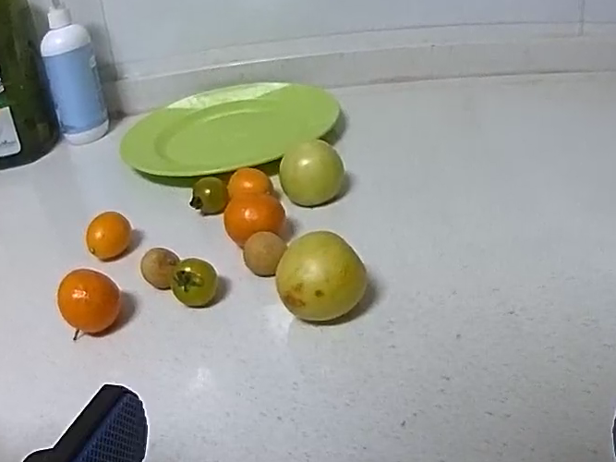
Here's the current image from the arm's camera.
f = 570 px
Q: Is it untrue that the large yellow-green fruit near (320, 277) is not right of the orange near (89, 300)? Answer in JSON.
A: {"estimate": "yes"}
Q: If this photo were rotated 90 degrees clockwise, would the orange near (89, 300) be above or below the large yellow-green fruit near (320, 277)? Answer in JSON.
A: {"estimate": "above"}
